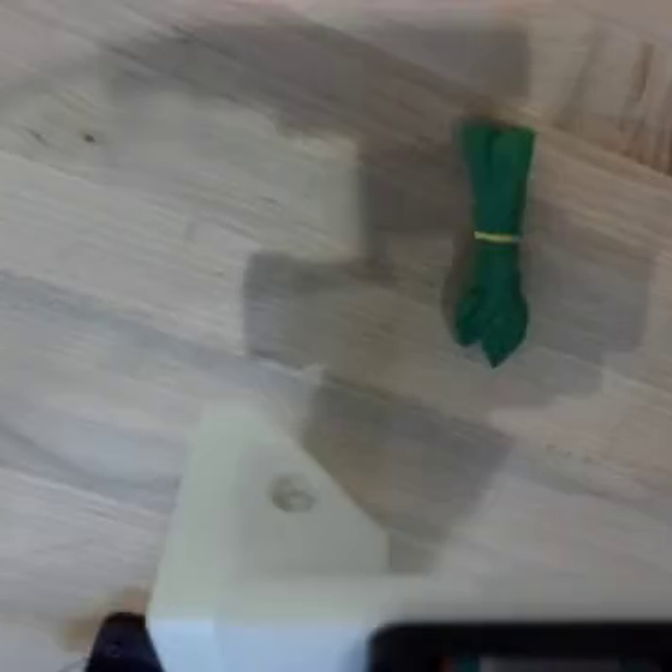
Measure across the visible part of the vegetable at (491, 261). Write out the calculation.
True size ~ 10.6 cm
Edges: (489, 362), (496, 122)
Size in pixels = sqrt((496 - 489)**2 + (362 - 122)**2) = 240 px
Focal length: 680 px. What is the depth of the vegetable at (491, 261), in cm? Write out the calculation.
Distance from the camera = focal length * true size / size in pixels = 680 * 10.6 / 240 = 30.0 cm
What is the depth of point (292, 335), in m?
0.304
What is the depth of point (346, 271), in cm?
30.2
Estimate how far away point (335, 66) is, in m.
0.288
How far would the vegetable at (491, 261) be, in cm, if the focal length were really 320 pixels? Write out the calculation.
Distance from the camera = focal length * true size / size in pixels = 320 * 10.6 / 240 = 14.1 cm
